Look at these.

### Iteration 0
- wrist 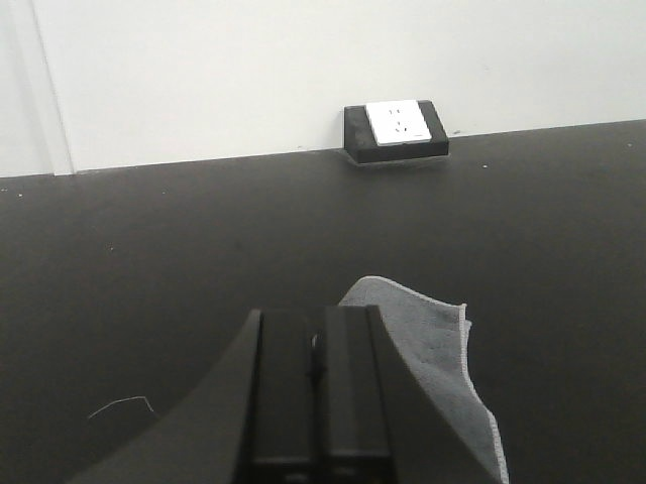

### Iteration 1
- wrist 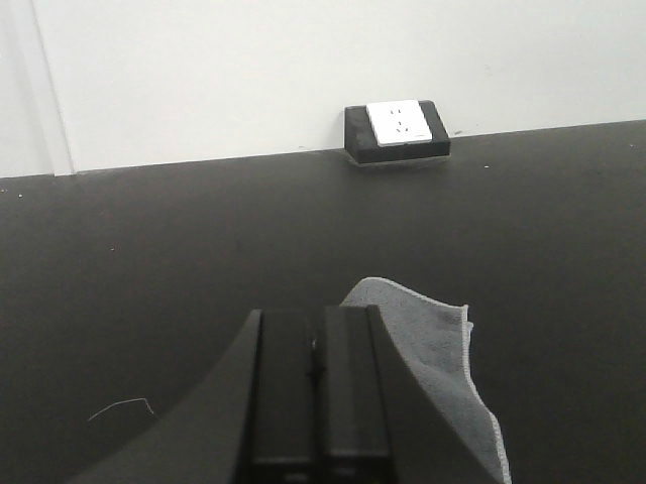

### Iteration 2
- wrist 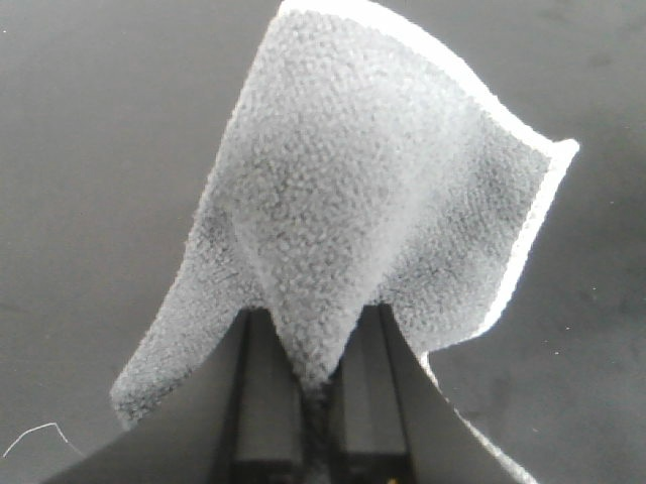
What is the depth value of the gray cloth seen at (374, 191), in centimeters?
10.6
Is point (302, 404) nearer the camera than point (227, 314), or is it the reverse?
point (302, 404)
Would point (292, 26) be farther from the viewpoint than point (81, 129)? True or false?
false
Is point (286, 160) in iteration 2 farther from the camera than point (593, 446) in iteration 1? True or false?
false
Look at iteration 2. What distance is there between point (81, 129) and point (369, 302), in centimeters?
42.3
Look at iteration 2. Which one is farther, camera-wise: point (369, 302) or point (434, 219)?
point (434, 219)
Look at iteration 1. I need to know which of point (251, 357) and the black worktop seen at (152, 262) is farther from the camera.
black worktop seen at (152, 262)
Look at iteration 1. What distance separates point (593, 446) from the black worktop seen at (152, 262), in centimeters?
39.1
